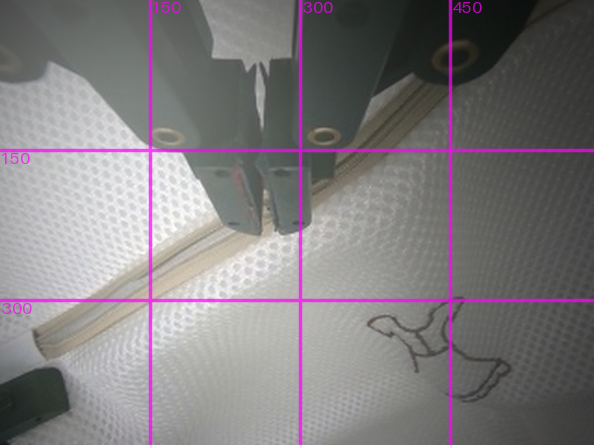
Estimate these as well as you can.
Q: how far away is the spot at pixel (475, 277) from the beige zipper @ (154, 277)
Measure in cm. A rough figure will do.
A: 13
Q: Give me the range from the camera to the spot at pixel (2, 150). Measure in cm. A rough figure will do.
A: 15
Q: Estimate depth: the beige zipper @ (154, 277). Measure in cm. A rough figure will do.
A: 16
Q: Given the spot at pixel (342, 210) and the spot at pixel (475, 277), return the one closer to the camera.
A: spot at pixel (342, 210)
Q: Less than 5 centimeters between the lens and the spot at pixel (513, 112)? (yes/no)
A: no
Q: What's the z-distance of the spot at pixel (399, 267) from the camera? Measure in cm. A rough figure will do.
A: 16
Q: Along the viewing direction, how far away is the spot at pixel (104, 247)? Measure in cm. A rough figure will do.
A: 17
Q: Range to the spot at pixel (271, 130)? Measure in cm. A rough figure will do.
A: 8
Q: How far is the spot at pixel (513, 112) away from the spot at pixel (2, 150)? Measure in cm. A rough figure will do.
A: 18
